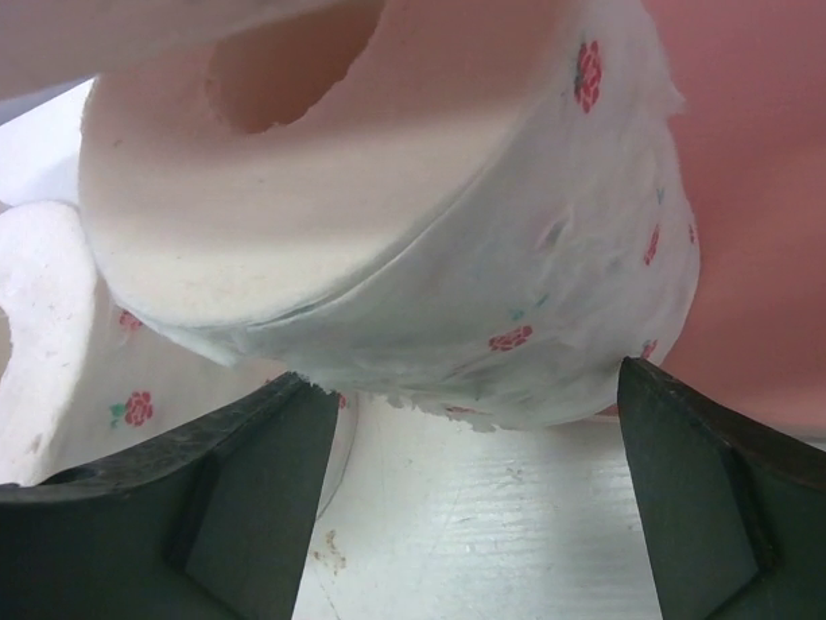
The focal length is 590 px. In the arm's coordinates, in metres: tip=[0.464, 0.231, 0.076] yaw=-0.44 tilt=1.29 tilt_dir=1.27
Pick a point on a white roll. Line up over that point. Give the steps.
White roll: pixel (386, 208)
Where the gripper would land: (478, 367)
Offset right in the picture ≈ 0.025 m, ignoring height (the point only appears left of the landing spot because of the viewpoint)
Offset up in the picture ≈ -0.001 m
Picture right, in the arm's axes = (cos(yaw), sin(yaw)) = (cos(-0.44), sin(-0.44)) = (0.905, -0.426)
Picture up, in the arm's axes = (-sin(yaw), cos(yaw)) = (0.426, 0.905)
Move = offset right * picture right + offset up * picture up = 0.025 * (0.905, -0.426) + (-0.001) * (0.426, 0.905) = (0.022, -0.012) m
New position = tip + move = (0.464, 0.231) + (0.022, -0.012) = (0.486, 0.219) m
Distance to move = sqrt(0.022^2 + (-0.012)^2) = 0.025 m
Lined up before the move (within 0.02 m)? 0.025 >= 0.02, so no
